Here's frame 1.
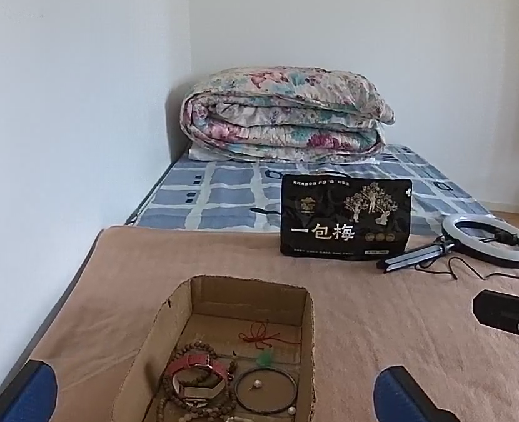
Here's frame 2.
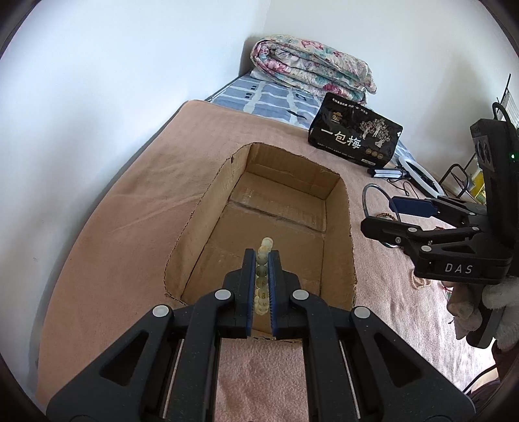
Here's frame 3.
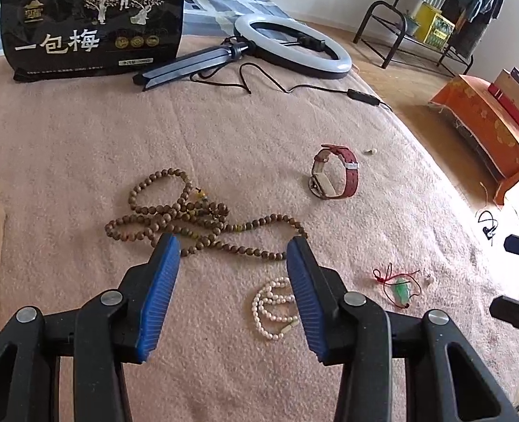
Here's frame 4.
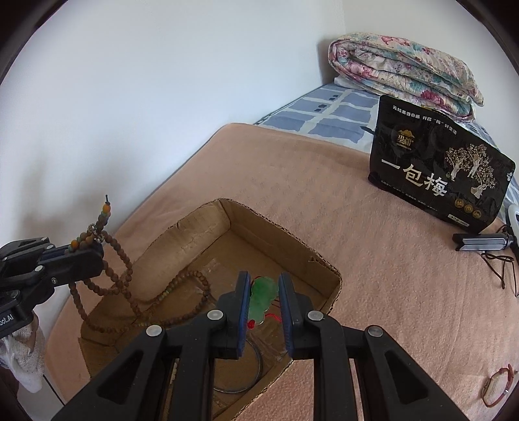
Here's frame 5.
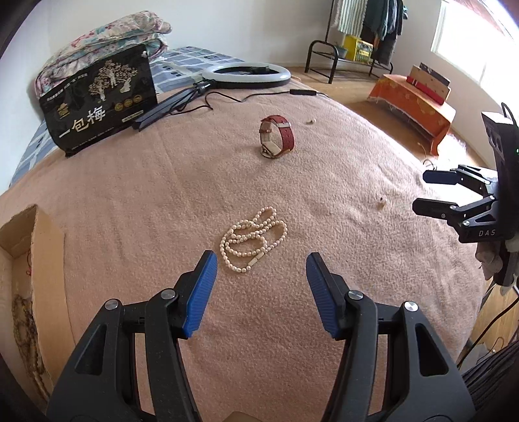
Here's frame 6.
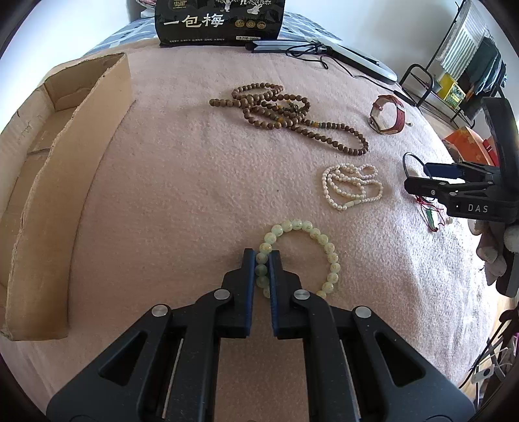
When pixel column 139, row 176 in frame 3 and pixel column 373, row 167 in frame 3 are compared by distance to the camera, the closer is pixel column 139, row 176 in frame 3.
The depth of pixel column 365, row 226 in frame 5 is 0.213 metres.
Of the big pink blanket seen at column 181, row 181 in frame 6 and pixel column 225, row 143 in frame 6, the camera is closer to the big pink blanket seen at column 181, row 181 in frame 6.
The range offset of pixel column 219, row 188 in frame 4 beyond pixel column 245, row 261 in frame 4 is 0.096 metres.
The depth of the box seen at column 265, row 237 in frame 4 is 0.214 metres.
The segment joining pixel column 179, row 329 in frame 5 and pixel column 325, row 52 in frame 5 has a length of 2.244 metres.
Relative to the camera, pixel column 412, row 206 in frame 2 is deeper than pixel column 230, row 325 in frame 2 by 0.109 metres.
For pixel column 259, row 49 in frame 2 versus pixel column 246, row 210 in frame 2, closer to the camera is pixel column 246, row 210 in frame 2.
